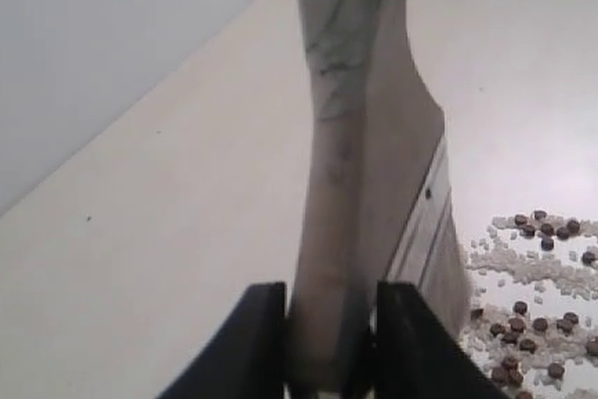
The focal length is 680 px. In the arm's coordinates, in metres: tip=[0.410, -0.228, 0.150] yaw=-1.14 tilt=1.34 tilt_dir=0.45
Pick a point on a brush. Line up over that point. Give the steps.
Brush: at (354, 127)
Spot straight below the gripper: (339, 332)
Error right in the picture ≈ 0.004 m
Error up in the picture ≈ 0.017 m
Picture right, in the arm's axes = (cos(yaw), sin(yaw)) = (cos(-1.14), sin(-1.14)) = (0.418, -0.909)
Picture up, in the arm's axes = (-sin(yaw), cos(yaw)) = (0.909, 0.418)
Move = error right * picture right + error up * picture up = 0.004 * (0.418, -0.909) + 0.017 * (0.909, 0.418) = (0.017, 0.003) m
New position = tip + move = (0.410, -0.228) + (0.017, 0.003) = (0.427, -0.225) m
Distance to move = sqrt(0.017^2 + 0.003^2) = 0.017 m
Lined up to begin with (within 0.02 m)? 0.017 < 0.02, so yes
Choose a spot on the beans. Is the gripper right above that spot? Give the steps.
Beans: at (595, 340)
Spot straight below the gripper: (339, 332)
Error right in the picture ≈ 0.121 m
Error up in the picture ≈ 0.153 m
Picture right, in the arm's axes = (cos(yaw), sin(yaw)) = (cos(-1.14), sin(-1.14)) = (0.418, -0.909)
Picture up, in the arm's axes = (-sin(yaw), cos(yaw)) = (0.909, 0.418)
Move = error right * picture right + error up * picture up = 0.121 * (0.418, -0.909) + 0.153 * (0.909, 0.418) = (0.190, -0.046) m
New position = tip + move = (0.410, -0.228) + (0.190, -0.046) = (0.600, -0.274) m
Distance to move = sqrt(0.190^2 + (-0.046)^2) = 0.195 m
Lined up (within 0.02 m)? 0.195 >= 0.02, so no
